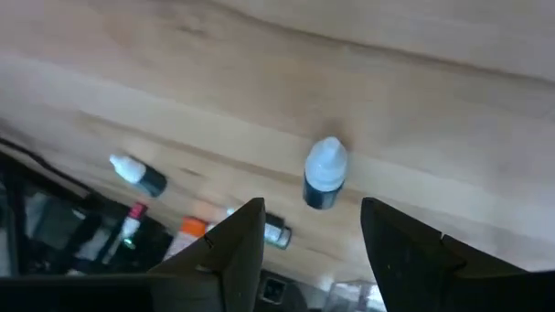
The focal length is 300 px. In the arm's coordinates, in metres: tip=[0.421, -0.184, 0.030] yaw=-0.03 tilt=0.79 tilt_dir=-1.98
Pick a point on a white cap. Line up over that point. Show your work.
White cap: at (325, 164)
Where the gripper would land: (335, 169)
Offset right in the image ≈ -0.004 m
Offset up in the image ≈ 0.002 m
Image right, in the arm's axes = (cos(yaw), sin(yaw)) = (cos(-0.03), sin(-0.03)) = (1.000, -0.030)
Image up, in the arm's axes = (-sin(yaw), cos(yaw)) = (0.030, 1.000)
Move = offset right × image right + offset up × image up = -0.004 × (1.000, -0.030) + 0.002 × (0.030, 1.000) = (-0.004, 0.002) m
Target = tip + move = (0.421, -0.184) + (-0.004, 0.002) = (0.417, -0.182) m
Length of the move = √((-0.004)² + 0.002²) = 0.004 m
Lined up before moving (within 0.02 m)? 0.004 < 0.02, so yes
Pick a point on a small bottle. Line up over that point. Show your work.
Small bottle: at (141, 175)
Where the gripper would land: (335, 169)
Offset right in the image ≈ -0.147 m
Offset up in the image ≈ -0.108 m
Image right, in the arm's axes = (cos(yaw), sin(yaw)) = (cos(-0.03), sin(-0.03)) = (1.000, -0.030)
Image up, in the arm's axes = (-sin(yaw), cos(yaw)) = (0.030, 1.000)
Move = offset right × image right + offset up × image up = -0.147 × (1.000, -0.030) + (-0.108) × (0.030, 1.000) = (-0.150, -0.104) m
Target = tip + move = (0.421, -0.184) + (-0.150, -0.104) = (0.271, -0.288) m
Length of the move = √((-0.150)² + (-0.104)²) = 0.183 m
Lined up before moving (within 0.02 m)? 0.183 ≥ 0.02, so no
